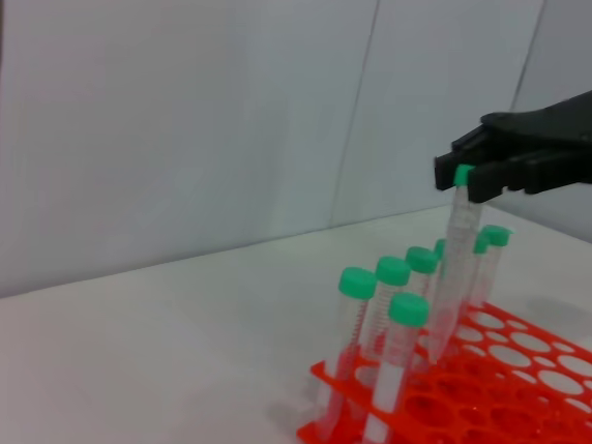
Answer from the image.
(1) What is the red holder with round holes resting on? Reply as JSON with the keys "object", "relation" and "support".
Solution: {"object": "red holder", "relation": "on", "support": "white table"}
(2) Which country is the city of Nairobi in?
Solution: Nairobi is in Kenya.
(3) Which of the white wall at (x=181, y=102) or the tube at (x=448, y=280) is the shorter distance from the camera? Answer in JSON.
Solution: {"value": "tube"}
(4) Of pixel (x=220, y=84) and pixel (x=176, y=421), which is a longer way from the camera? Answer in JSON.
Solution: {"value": "pixel (x=220, y=84)"}
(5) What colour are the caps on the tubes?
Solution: The caps are green.
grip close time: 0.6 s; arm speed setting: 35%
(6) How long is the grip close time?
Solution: The grip close time is 0.6 s.
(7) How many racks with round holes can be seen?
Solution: There is one rack with round holes.
